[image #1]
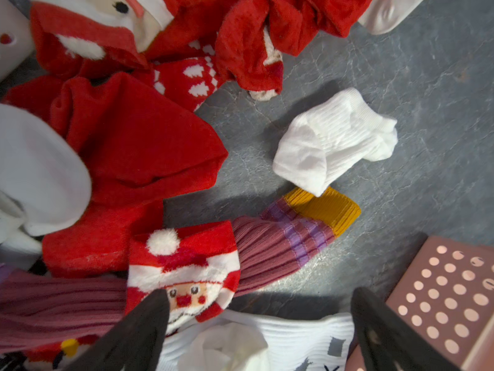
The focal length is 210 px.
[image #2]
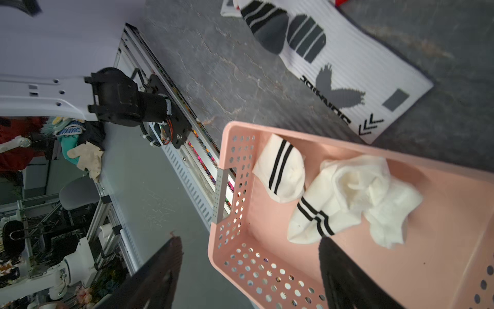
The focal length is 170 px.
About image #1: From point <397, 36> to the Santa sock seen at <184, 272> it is 29.3 centimeters.
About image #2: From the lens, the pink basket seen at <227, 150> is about 23.8 centimeters away.
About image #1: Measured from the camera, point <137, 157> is 14.4 centimeters away.
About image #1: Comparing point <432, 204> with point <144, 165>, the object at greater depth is point <432, 204>.
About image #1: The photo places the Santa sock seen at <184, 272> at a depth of 15.9 centimeters.
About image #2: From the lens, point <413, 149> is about 19.8 centimeters away.
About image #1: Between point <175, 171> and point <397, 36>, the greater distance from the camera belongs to point <397, 36>.
